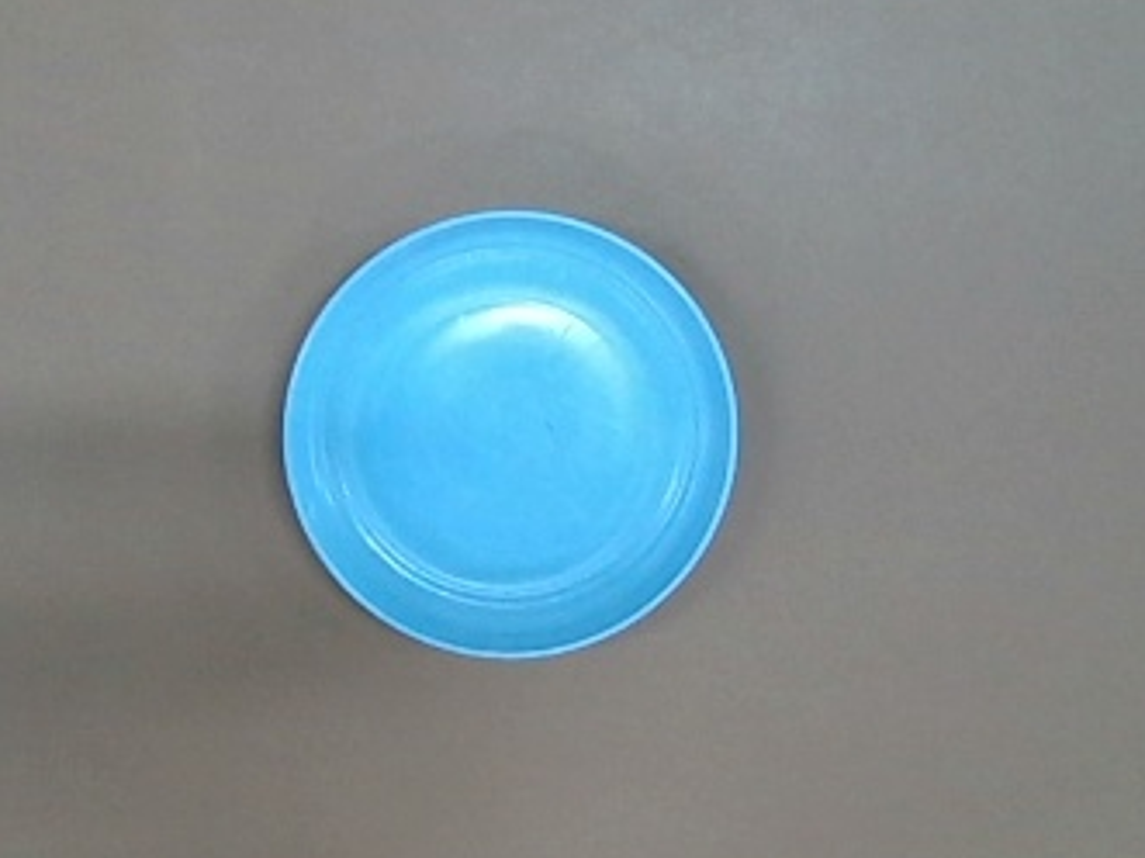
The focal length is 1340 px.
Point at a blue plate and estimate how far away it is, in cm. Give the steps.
Position in the image: (510, 416)
Edges: (285, 434), (735, 434)
Size in the image = 735 - 285 = 450 px
True size ≈ 19.7 cm
Distance from the camera = focal length * true size / size in the image = 1340 * 19.7 / 450 = 58.7 cm
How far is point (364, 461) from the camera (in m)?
0.60
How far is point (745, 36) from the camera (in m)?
0.58
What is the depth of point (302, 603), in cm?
62.6
